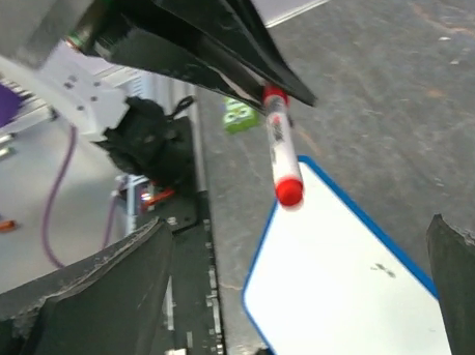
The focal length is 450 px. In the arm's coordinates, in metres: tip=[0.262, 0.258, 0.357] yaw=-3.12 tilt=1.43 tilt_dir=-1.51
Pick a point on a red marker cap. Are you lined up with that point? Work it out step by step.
Red marker cap: pixel (289, 187)
Spot straight below the gripper: (394, 348)
Gap right in the image ≈ -0.005 m
Gap up in the image ≈ 0.018 m
Image right, in the arm's axes = (cos(yaw), sin(yaw)) = (cos(-3.12), sin(-3.12)) = (-1.000, -0.022)
Image up, in the arm's axes = (-sin(yaw), cos(yaw)) = (0.022, -1.000)
Move = gap right × image right + gap up × image up = -0.005 × (-1.000, -0.022) + 0.018 × (0.022, -1.000) = (0.005, -0.018) m
New position = tip + move = (0.262, 0.258) + (0.005, -0.018) = (0.267, 0.240) m
Distance to move = √(0.005² + (-0.018)²) = 0.019 m
Lined up (within 0.02 m)? 0.019 < 0.02, so yes
